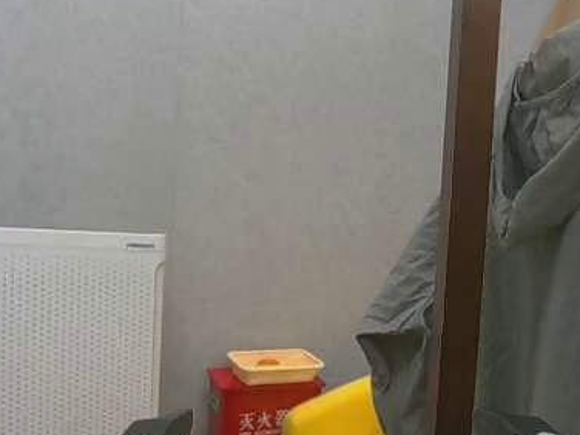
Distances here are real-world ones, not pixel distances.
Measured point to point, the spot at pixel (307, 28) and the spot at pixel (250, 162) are 0.50 metres apart.
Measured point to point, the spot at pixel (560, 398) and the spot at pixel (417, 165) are 1.89 metres apart.
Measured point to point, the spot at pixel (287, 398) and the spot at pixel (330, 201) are 0.81 metres apart.
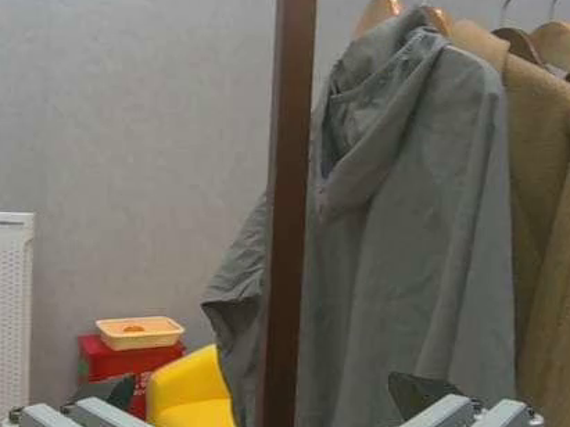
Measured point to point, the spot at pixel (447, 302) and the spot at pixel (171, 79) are 1.85 metres apart.
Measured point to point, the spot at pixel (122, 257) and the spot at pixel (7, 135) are 0.59 metres apart.
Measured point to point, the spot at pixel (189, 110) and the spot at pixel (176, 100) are 0.06 metres apart.
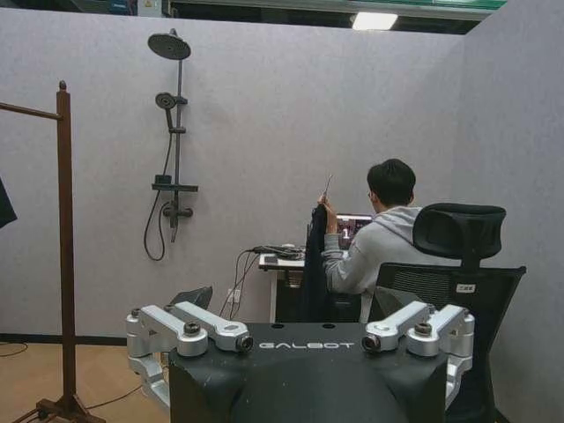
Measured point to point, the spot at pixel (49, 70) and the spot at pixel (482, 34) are 2.68 metres apart.
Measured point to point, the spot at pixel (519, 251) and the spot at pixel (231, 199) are 1.62 metres apart.
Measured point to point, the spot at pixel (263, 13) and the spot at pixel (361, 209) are 4.03 metres apart.
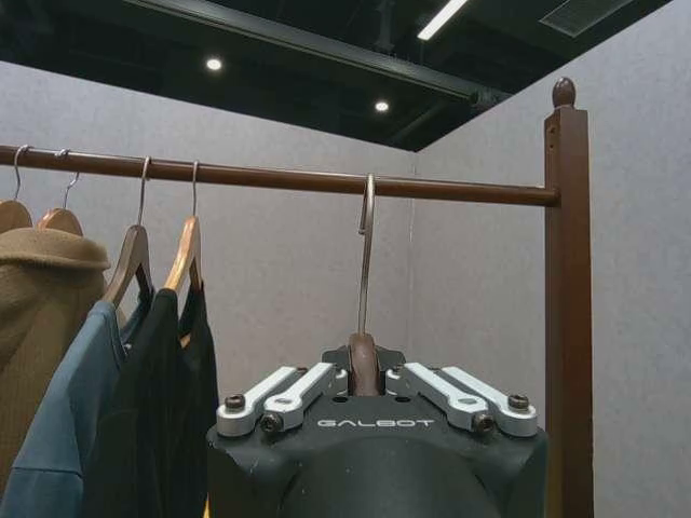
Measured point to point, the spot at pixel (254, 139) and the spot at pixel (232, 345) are 0.99 metres apart.
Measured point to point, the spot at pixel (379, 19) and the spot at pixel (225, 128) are 2.07 metres apart.
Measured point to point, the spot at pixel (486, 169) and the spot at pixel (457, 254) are 0.37 metres apart.
